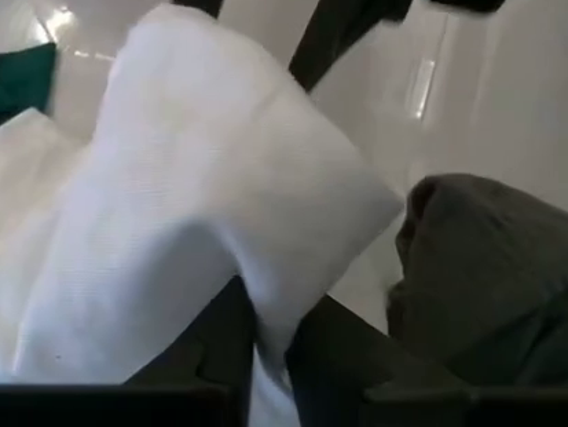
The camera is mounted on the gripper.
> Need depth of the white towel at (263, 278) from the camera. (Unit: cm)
8.7 cm
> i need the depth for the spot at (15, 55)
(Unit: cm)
38.3 cm
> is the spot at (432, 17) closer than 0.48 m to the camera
yes
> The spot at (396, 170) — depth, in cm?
30.9 cm
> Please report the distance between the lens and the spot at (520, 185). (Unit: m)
0.299 m
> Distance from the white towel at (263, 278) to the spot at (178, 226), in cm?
2.4 cm
